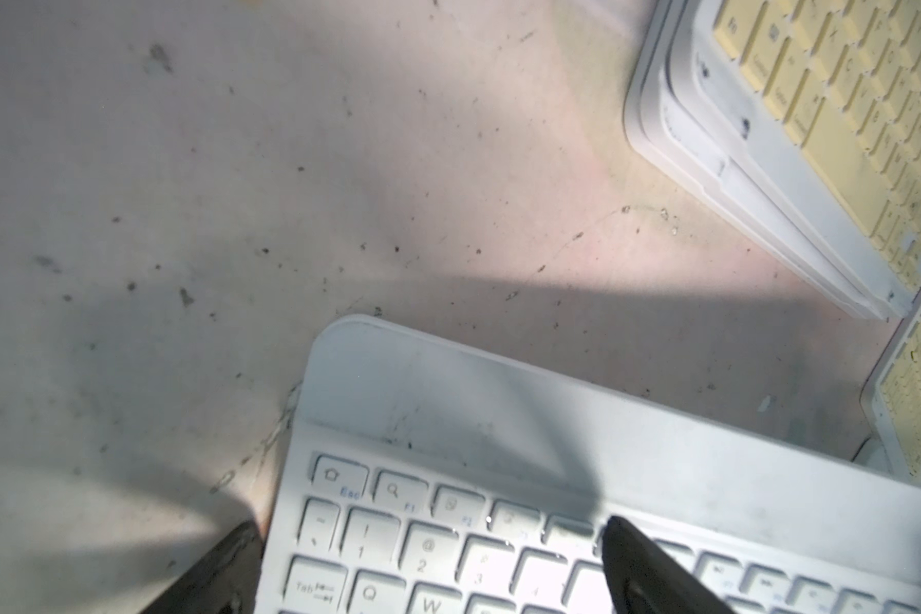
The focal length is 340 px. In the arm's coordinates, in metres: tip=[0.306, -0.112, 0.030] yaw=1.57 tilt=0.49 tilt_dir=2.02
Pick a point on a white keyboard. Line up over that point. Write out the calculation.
White keyboard: at (480, 538)
Where the gripper would land: (431, 517)
Gap right in the picture ≈ 0.014 m
Gap up in the picture ≈ -0.008 m
Picture right, in the arm's axes = (cos(yaw), sin(yaw)) = (cos(1.57), sin(1.57)) = (0.001, 1.000)
Picture up, in the arm's axes = (-sin(yaw), cos(yaw)) = (-1.000, 0.001)
Move = gap right * picture right + gap up * picture up = 0.014 * (0.001, 1.000) + (-0.008) * (-1.000, 0.001) = (0.008, 0.014) m
Target = tip + move = (0.306, -0.112) + (0.008, 0.014) = (0.314, -0.098) m
Distance to move = sqrt(0.008^2 + 0.014^2) = 0.016 m
Already lined up (within 0.02 m)? 0.016 < 0.02, so yes
